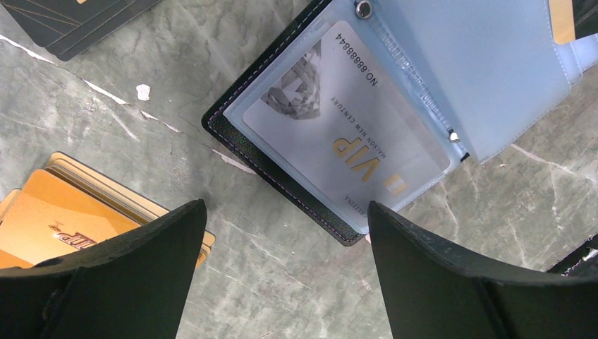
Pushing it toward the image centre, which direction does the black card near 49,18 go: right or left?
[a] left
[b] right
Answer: b
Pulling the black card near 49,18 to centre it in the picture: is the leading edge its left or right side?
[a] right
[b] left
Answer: a
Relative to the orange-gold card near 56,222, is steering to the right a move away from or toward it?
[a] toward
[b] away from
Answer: b
